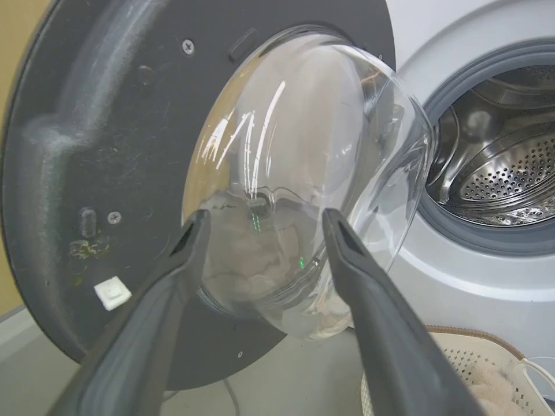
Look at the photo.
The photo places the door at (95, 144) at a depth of 13.5 centimeters.
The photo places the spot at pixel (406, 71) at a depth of 43.1 centimeters.
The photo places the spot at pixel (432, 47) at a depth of 40.7 centimeters.
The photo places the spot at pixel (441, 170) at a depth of 80.7 centimeters.
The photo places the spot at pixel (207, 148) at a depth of 17.6 centimeters.
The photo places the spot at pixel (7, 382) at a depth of 54.6 centimeters.
